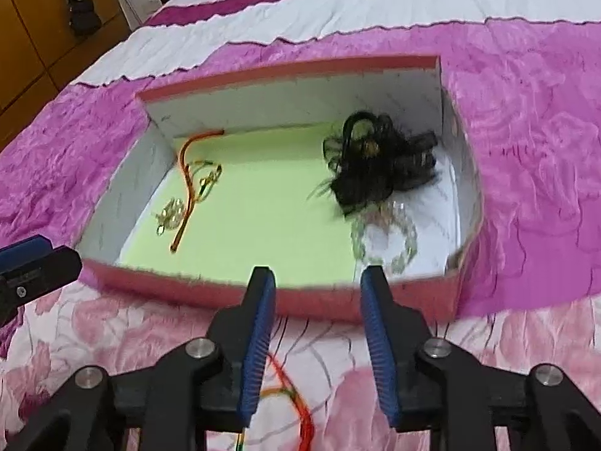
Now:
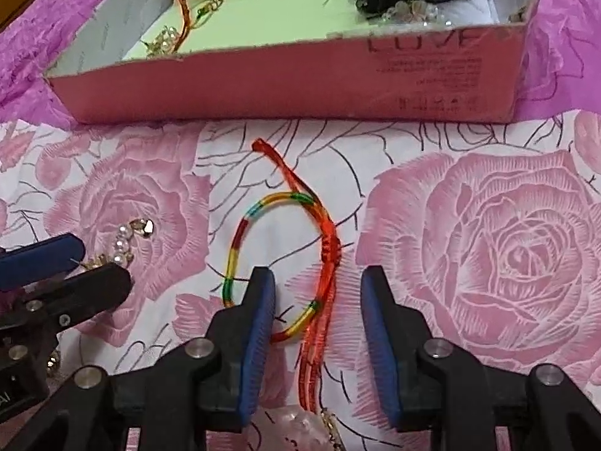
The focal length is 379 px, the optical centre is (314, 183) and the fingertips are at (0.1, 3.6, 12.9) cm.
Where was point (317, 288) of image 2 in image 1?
out of view
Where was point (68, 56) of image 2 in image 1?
[90, 229]
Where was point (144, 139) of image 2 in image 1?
[165, 316]
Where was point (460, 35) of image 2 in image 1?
[404, 284]
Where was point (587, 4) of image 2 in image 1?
[542, 181]
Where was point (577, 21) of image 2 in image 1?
[528, 208]
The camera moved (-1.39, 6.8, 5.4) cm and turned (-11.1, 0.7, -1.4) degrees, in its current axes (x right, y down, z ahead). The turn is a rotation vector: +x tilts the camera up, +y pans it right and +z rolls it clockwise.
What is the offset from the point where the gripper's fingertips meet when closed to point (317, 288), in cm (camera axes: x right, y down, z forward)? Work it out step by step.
In image 1: out of view, so can't triangulate
Estimated depth ~ 12.2 cm
Right of the camera = (x - centre x) * depth / focal length = (317 - 314) * 12.2 / 379 = 0.1 cm
Down from the camera = (y - centre y) * depth / focal length = (288 - 183) * 12.2 / 379 = 3.4 cm
From the fingertips = (right, down, depth) - fingertips = (0.1, 3.4, 12.2) - (0.1, 3.6, 12.9) = (0.0, -0.2, -0.7) cm
Would closing now pinch that exact spot? yes
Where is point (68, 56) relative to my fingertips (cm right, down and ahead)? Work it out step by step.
In image 1: (90, 229)
Lens distortion: too large to triangulate
Estimated depth ~ 21.0 cm
Right of the camera ~ -17.0 cm
Down from the camera ~ -8.8 cm
From the fingertips = (right, down, depth) - fingertips = (-17.0, -8.8, 21.0) - (0.1, 3.6, 12.9) = (-17.1, -12.4, 8.1) cm
Would closing now pinch that exact spot? no
